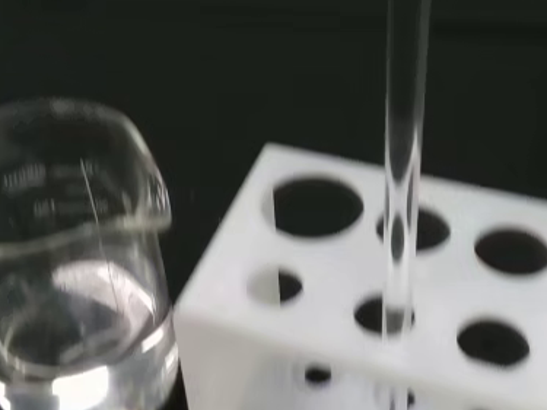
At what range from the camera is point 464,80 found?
450mm

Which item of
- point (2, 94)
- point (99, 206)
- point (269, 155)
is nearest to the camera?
point (269, 155)

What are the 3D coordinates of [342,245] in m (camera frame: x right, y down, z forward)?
(0.019, 0.012, 0.251)

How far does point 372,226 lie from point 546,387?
0.219ft

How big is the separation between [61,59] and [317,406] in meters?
0.26

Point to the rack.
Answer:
(511, 339)

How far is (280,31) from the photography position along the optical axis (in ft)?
1.60

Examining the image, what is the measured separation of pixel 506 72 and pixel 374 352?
0.27 m

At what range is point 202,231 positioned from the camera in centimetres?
38.3

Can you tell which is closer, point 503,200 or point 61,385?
point 503,200

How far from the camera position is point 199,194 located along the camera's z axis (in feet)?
1.31

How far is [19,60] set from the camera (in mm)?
480

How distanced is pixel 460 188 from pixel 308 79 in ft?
0.67

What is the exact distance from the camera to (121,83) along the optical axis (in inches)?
18.14

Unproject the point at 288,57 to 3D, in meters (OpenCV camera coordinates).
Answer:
(0.008, -0.079, 0.471)

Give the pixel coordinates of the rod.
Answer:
(407, 104)

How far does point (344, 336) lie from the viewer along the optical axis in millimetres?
229

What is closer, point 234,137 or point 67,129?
point 67,129

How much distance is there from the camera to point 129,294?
28.9cm
